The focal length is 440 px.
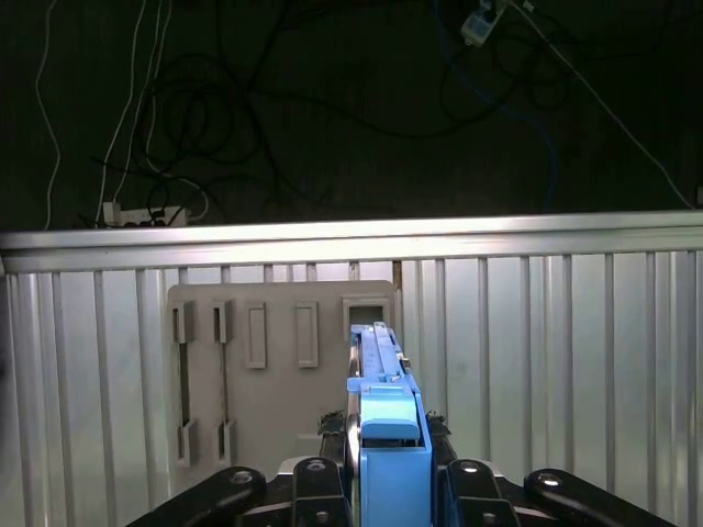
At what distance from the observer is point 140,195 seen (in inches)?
48.47

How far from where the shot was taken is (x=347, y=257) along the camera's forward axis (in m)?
0.40

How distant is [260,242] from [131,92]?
3.594 ft

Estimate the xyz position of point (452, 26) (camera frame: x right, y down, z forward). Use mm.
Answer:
(283, -678, 1208)

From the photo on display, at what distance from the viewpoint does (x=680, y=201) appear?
4.104 ft

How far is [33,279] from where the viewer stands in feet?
1.31

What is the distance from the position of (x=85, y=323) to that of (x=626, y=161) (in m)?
1.39

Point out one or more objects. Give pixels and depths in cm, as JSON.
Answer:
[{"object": "grey fixture", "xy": [280, 405], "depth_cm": 39.9}, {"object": "disk", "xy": [380, 368], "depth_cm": 17.5}]

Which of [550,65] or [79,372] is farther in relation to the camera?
[550,65]

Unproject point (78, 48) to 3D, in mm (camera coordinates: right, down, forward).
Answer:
(-779, -629, 1227)

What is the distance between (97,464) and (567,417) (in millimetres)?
449

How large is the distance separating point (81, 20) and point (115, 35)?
0.11 m

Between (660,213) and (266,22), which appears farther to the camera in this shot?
(266,22)

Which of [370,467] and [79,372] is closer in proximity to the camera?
[370,467]

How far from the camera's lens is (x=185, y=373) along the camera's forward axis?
390mm

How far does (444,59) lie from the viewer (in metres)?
1.21

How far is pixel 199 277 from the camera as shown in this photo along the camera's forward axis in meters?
0.40

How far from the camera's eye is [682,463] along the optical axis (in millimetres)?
412
